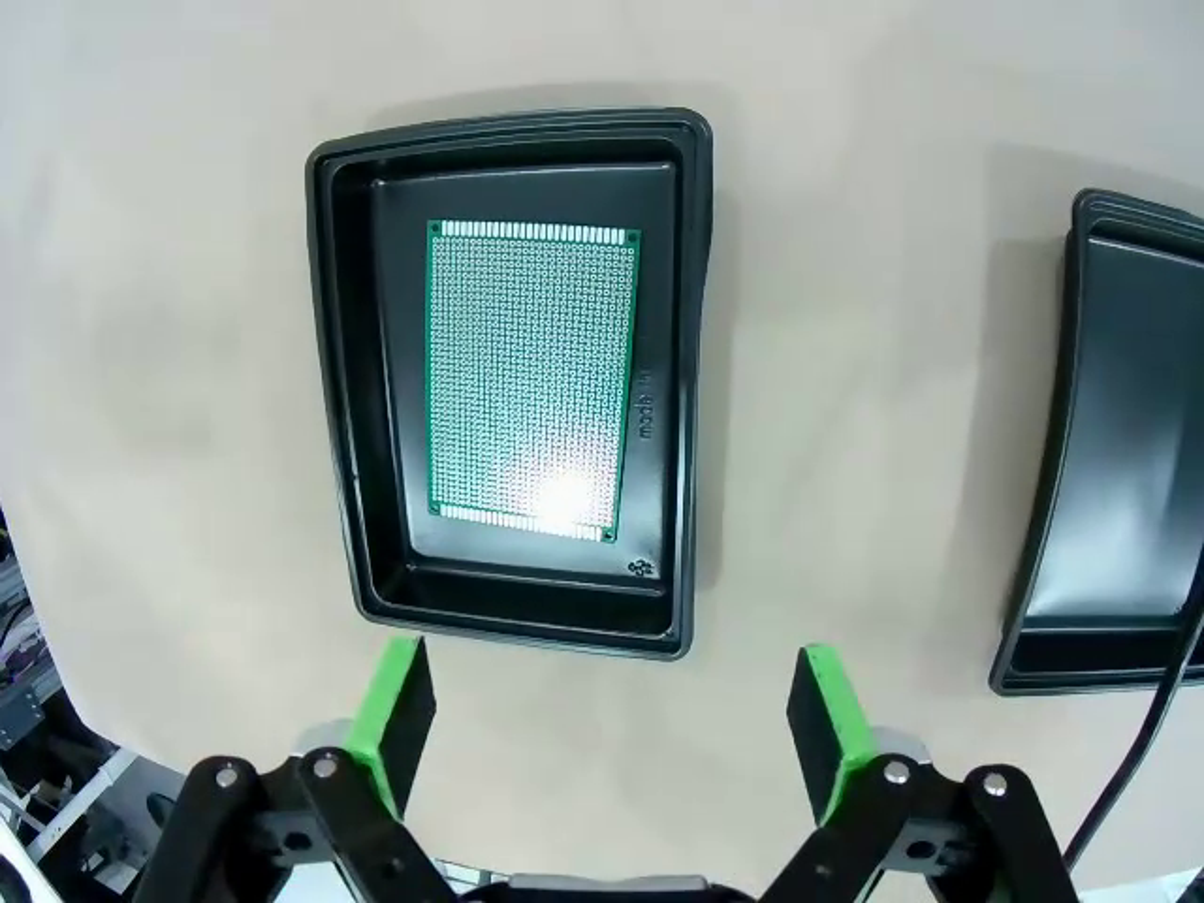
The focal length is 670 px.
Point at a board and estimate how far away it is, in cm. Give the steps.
Position in the image: (529, 360)
Opposite edges: (513, 526), (535, 222)
Size in the image = √((535 - 513)² + (526 - 222)²) = 305 px
Real size ≈ 11.9 cm
Depth = focal length · real size / size in the image = 670 · 11.9 / 305 = 26.1 cm
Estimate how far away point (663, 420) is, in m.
0.245
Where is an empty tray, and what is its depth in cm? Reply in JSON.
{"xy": [1127, 473], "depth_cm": 21.4}
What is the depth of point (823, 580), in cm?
25.6
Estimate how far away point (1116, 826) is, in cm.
27.4
